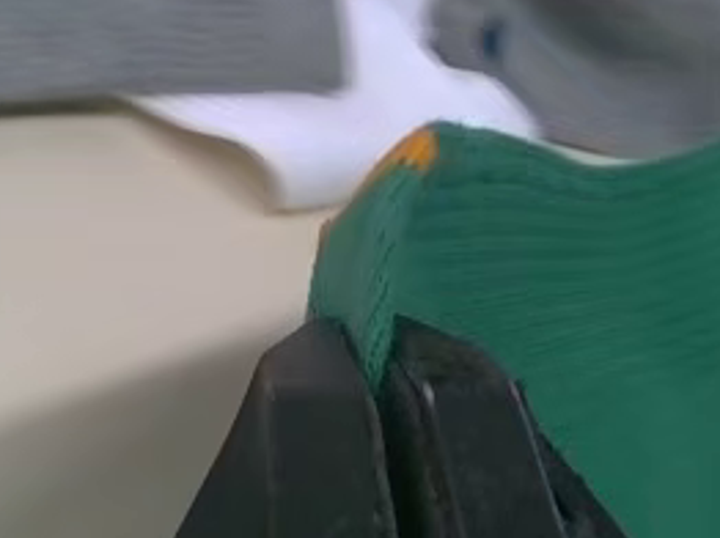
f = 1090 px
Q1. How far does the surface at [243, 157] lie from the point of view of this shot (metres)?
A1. 0.265 metres.

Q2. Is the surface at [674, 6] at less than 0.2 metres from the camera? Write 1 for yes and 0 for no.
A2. 0

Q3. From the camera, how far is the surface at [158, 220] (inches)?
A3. That's 9.3 inches.

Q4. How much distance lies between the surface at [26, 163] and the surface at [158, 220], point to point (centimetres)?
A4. approx 3.1 centimetres

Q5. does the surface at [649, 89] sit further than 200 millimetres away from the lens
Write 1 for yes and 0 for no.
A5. 1

